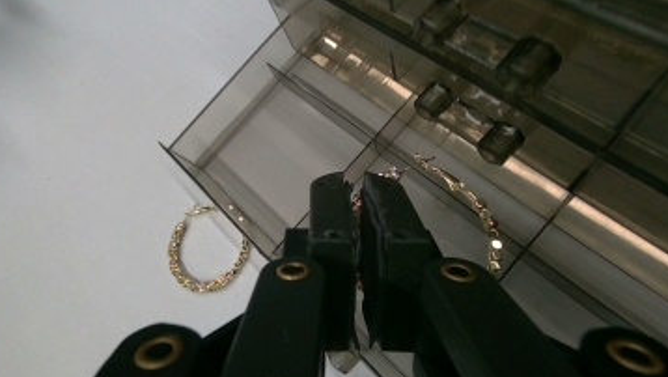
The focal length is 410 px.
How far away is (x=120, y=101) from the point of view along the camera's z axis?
0.248m

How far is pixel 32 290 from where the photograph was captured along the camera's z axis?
21.7cm

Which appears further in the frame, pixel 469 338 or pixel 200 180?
pixel 200 180

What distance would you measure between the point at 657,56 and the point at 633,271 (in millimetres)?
100

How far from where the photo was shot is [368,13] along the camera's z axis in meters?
0.138

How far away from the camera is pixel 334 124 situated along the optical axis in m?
0.202

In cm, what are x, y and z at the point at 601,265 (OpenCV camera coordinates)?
(9.7, 2.8, 15.3)

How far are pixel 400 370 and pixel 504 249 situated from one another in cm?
6.2

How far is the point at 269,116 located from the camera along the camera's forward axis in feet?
0.703

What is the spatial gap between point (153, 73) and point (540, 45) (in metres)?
0.227

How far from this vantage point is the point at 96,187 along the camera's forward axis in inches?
9.03

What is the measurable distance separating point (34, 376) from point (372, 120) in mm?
213

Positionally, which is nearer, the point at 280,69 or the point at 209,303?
the point at 209,303

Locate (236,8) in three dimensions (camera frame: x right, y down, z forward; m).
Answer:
(-0.062, -0.114, 0.249)

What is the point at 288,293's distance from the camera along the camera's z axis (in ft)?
0.204

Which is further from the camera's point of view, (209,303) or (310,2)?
(209,303)

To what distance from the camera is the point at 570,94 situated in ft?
0.322
